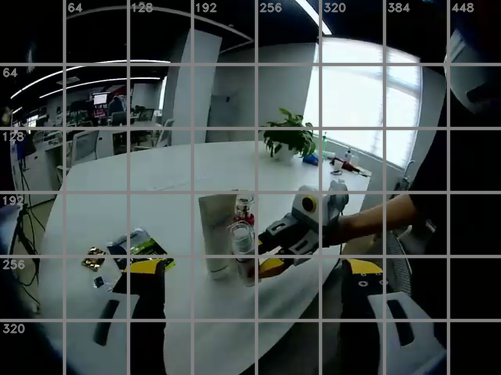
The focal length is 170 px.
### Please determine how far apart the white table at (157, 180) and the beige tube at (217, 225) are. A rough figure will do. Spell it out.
Fifty-one centimetres

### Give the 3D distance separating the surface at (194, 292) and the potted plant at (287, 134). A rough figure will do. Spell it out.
Ninety-nine centimetres

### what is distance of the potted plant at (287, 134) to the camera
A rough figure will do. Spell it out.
One hundred one centimetres

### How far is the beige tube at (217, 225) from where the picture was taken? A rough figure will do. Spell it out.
Twenty-three centimetres

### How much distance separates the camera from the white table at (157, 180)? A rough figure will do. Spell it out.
Fifty-nine centimetres

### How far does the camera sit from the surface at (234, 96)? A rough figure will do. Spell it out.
Three hundred twenty-four centimetres

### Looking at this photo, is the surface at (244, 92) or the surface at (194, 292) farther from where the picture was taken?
The surface at (244, 92)

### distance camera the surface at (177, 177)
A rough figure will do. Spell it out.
Sixty-five centimetres

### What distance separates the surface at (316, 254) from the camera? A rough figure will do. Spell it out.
Thirty-eight centimetres

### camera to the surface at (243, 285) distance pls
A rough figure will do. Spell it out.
Twenty-eight centimetres

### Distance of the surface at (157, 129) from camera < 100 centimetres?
No

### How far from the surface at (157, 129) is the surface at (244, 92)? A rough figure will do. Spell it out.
One hundred ninety-six centimetres

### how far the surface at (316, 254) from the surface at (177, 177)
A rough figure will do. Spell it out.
Fifty-nine centimetres

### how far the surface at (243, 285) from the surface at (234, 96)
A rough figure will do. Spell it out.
Three hundred seventy centimetres

